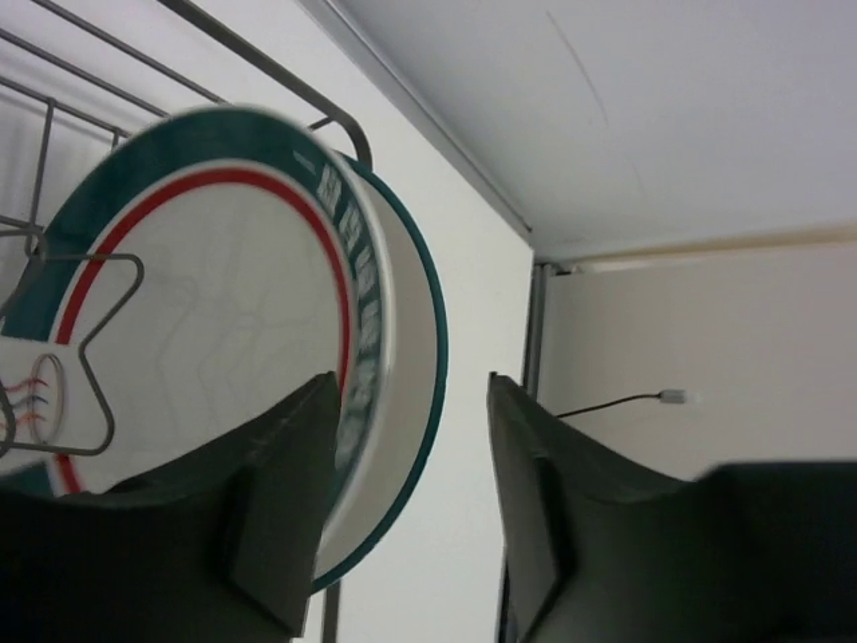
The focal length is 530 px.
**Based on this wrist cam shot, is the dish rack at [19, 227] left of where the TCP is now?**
yes

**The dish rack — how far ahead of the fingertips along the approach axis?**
11.6 centimeters

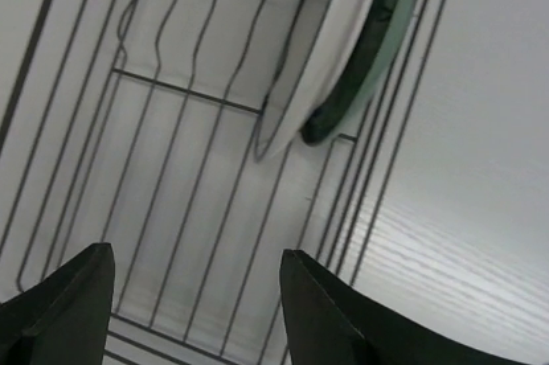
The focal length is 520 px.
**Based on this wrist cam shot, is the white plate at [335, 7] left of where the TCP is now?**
no

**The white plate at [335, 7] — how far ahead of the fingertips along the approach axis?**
13.7 centimeters

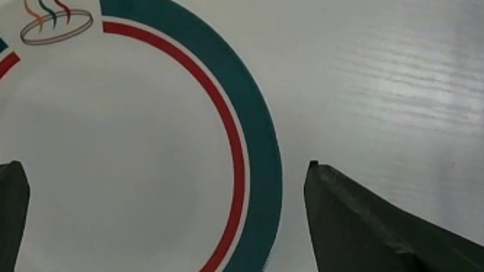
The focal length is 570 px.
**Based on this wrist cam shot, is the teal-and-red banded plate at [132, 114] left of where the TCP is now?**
yes

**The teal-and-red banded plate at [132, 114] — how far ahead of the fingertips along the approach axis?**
11.1 centimeters

